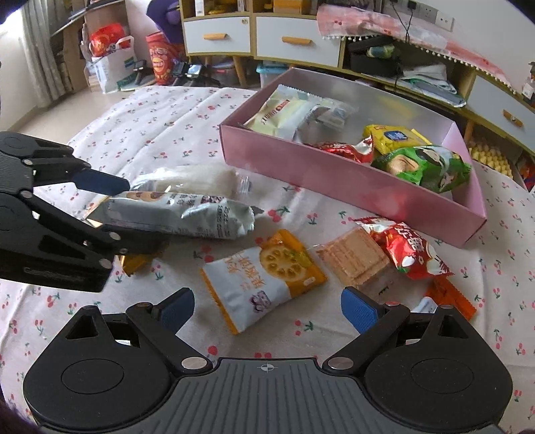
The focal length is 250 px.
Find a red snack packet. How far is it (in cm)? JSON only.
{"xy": [411, 253], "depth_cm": 15.2}
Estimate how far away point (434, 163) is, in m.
0.18
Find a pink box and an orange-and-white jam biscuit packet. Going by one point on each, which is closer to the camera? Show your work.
Pink box: at (374, 190), depth ≈ 19.0 cm
Orange-and-white jam biscuit packet: at (253, 280), depth ≈ 15.6 cm
Depths: 15.6 < 19.0
Closer: orange-and-white jam biscuit packet
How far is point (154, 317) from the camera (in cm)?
8.4
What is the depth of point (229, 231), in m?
0.17
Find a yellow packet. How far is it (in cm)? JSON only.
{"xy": [389, 139], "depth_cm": 24.0}
